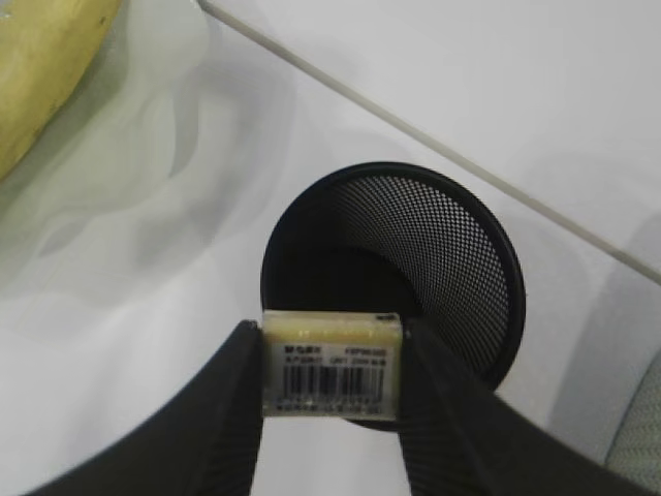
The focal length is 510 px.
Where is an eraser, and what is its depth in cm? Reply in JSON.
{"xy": [331, 364], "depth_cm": 11.3}
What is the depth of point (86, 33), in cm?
24.8
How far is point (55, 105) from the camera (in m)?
0.252
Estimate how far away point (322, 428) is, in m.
0.236
